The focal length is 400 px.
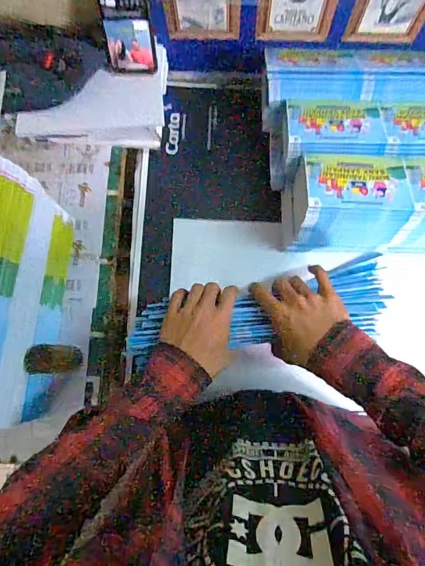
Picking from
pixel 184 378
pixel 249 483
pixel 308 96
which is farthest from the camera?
pixel 308 96

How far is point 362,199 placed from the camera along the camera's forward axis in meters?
0.563

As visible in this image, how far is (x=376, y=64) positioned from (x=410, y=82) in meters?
0.067

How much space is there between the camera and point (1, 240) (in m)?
0.474

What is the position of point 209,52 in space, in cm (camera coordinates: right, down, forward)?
(-0.5, -41.7, 70.3)

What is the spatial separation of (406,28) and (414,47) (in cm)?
4.7

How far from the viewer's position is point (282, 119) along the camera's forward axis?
674 millimetres

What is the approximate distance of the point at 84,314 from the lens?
67.3 cm

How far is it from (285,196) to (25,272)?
1.410ft

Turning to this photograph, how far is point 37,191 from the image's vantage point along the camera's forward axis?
1.787 feet

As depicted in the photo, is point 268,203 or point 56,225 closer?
point 56,225

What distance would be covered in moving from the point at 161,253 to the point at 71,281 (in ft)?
0.527

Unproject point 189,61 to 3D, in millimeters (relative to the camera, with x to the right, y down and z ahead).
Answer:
(-42, -406, 715)

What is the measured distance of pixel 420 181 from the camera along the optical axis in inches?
22.73

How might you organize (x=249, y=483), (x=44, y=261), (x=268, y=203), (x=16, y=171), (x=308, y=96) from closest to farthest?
(x=249, y=483) < (x=16, y=171) < (x=44, y=261) < (x=308, y=96) < (x=268, y=203)

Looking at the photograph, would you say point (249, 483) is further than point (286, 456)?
No

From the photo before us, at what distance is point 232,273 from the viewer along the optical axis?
0.726 meters

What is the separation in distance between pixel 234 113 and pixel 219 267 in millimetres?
303

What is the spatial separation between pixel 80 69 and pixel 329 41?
1.405 ft

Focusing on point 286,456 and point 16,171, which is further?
point 16,171

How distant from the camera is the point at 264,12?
2.043 feet

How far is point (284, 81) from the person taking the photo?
2.119 feet

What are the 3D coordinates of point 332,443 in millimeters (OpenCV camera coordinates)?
(113, 150, 371)
